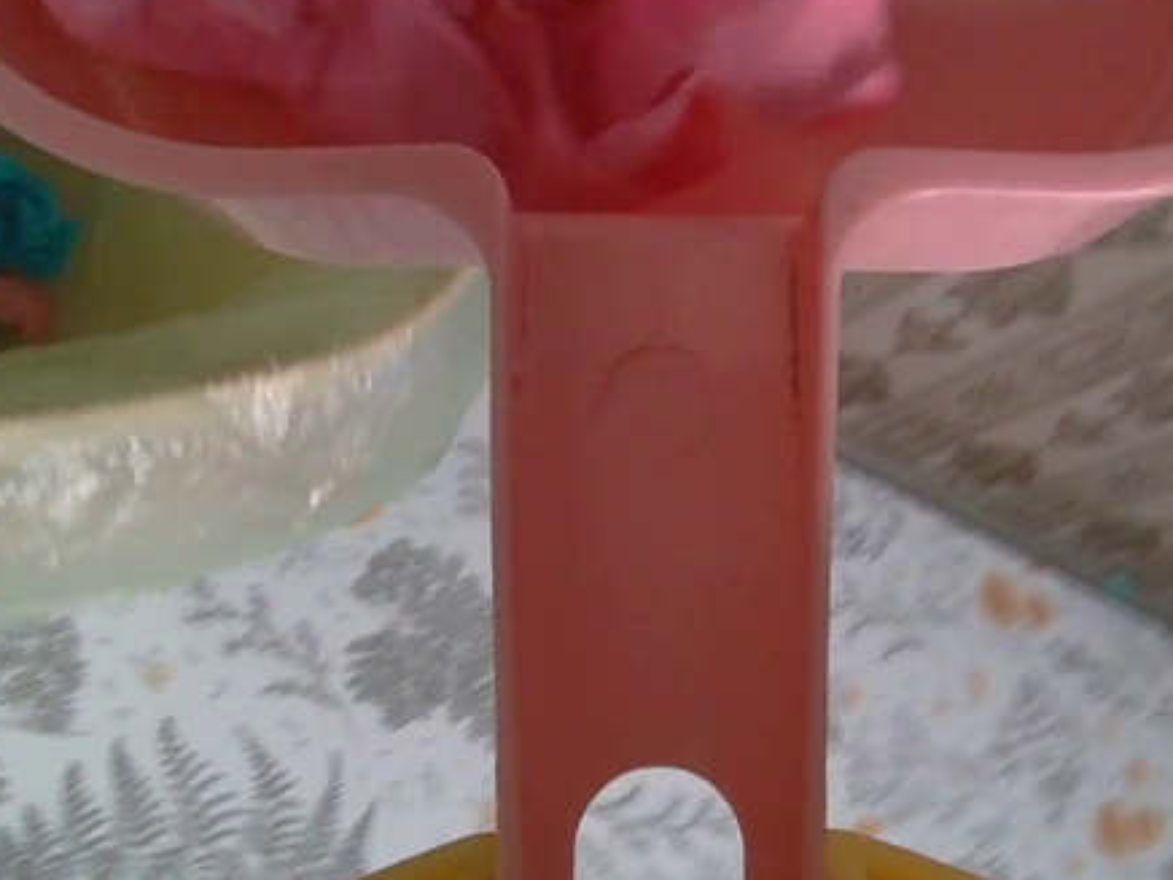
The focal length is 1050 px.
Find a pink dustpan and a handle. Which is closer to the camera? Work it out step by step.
Pink dustpan: at (1128, 28), depth ≈ 11.0 cm
Handle: at (668, 367), depth ≈ 7.8 cm
Comparison: 7.8 < 11.0
Answer: handle
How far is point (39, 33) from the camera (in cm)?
9.5
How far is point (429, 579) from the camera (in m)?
0.51
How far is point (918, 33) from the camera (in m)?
0.11
